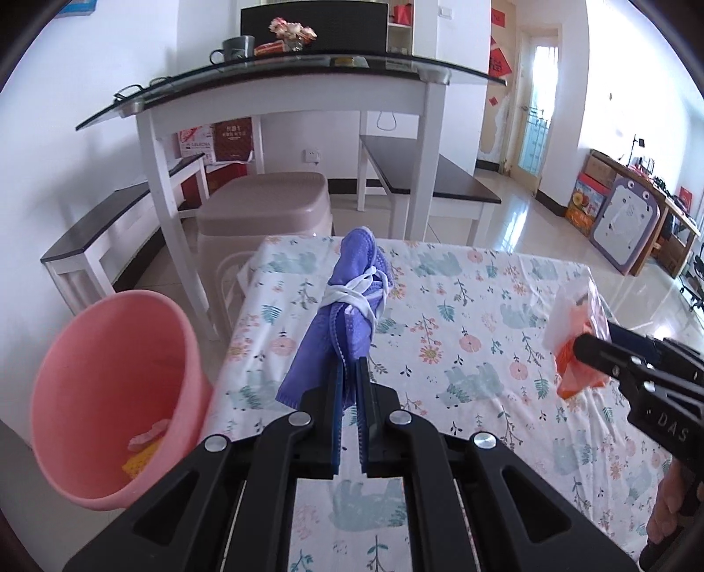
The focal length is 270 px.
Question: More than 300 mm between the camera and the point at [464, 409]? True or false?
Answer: False.

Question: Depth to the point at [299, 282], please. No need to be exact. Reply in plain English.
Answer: The camera is separated from the point at [299, 282] by 285 mm.

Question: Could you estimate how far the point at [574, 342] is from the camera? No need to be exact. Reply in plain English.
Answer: The distance from the camera to the point at [574, 342] is 126 mm.

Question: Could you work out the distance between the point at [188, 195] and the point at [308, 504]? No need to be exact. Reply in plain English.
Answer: Straight-line distance, the point at [188, 195] to the point at [308, 504]: 1777 mm.

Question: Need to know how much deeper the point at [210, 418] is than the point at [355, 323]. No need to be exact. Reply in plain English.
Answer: The distance from the camera to the point at [210, 418] exceeds that to the point at [355, 323] by 43 mm.

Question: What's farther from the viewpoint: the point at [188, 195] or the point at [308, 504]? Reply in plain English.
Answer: Given the point at [188, 195] and the point at [308, 504], the farther one from the lens is the point at [188, 195].

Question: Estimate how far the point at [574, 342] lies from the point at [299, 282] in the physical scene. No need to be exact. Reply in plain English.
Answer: distance from the point at [299, 282] to the point at [574, 342] is roughly 256 mm

